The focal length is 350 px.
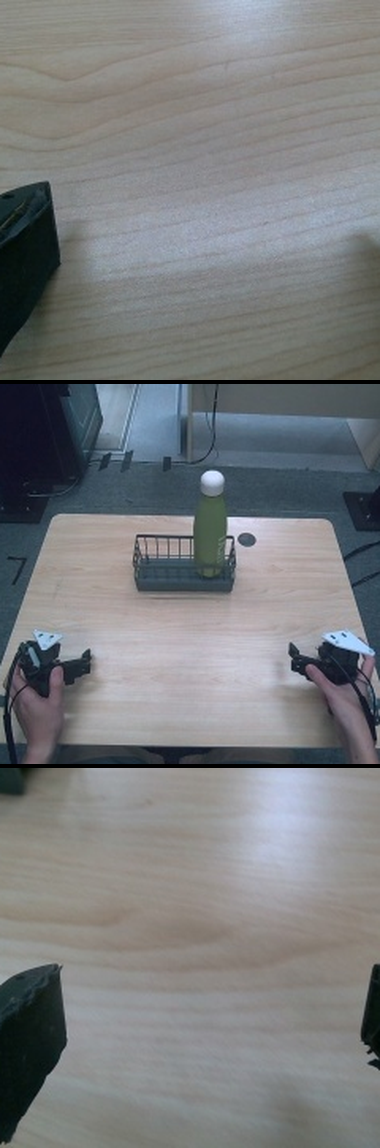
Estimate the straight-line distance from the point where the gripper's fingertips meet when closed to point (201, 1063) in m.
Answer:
0.058

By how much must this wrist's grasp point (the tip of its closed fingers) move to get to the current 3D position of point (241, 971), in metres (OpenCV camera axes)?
(0.020, 0.001, 0.069)

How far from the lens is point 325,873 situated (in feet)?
0.727

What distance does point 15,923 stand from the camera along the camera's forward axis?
0.206 metres

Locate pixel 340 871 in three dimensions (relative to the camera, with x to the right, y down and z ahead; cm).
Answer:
(9.7, -5.5, 22.0)

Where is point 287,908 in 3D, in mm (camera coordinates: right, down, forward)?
(58, -30, 207)

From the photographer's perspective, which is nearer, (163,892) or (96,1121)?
(96,1121)

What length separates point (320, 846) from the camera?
238 millimetres

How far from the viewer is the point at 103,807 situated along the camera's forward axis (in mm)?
276

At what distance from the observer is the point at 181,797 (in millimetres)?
280

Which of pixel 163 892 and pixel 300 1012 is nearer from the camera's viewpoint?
pixel 300 1012

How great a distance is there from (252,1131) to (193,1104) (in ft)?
0.083

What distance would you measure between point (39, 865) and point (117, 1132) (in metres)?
0.183

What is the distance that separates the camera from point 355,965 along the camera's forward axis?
0.182m

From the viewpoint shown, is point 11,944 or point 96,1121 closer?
point 96,1121

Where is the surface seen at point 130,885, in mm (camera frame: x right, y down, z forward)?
(-38, -47, 222)

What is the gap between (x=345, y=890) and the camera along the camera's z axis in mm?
211

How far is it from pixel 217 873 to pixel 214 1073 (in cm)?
13.0

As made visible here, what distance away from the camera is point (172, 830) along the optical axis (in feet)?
0.834

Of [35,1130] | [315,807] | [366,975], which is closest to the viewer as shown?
[35,1130]

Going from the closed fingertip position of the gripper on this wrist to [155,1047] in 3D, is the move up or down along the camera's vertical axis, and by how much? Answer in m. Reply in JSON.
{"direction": "down", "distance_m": 0.035}

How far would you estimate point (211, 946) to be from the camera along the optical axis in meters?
0.192

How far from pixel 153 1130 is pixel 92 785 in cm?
27.8

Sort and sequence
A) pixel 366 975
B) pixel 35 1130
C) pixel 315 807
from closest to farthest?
pixel 35 1130
pixel 366 975
pixel 315 807

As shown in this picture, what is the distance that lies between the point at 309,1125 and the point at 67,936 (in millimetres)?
156

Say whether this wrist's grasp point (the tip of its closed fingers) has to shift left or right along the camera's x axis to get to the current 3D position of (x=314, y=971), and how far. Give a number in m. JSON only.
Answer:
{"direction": "right", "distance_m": 0.058}

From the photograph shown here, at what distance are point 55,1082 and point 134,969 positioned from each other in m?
0.066
